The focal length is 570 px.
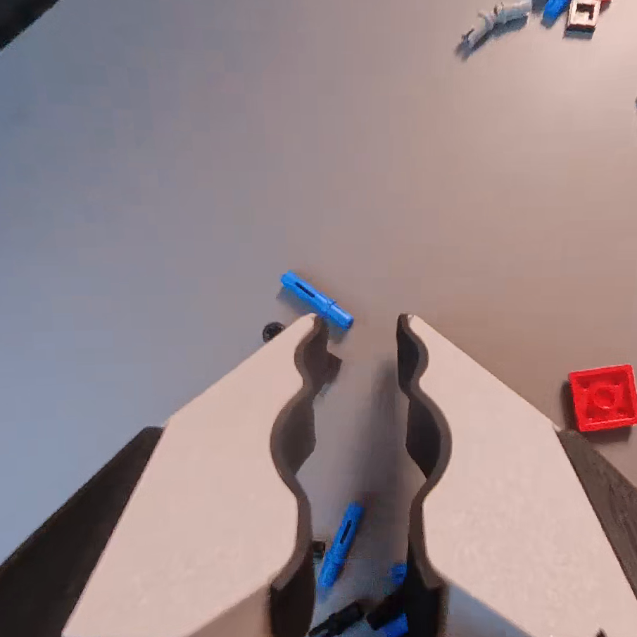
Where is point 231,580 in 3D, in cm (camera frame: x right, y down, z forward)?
(-1.1, 3.3, 6.8)

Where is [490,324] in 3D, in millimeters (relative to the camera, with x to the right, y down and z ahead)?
(49, 3, 158)

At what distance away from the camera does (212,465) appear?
8.7cm

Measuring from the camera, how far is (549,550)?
7.0 centimetres

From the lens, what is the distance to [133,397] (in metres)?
0.175

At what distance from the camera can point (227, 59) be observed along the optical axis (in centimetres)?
18.6

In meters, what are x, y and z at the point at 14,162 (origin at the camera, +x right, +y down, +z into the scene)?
(-0.096, -0.048, 0.195)

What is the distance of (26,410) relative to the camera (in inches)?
7.12

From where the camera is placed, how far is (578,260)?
15.6cm

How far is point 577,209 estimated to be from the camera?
0.158m

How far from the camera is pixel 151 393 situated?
0.571 ft

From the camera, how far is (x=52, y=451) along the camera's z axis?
0.177m
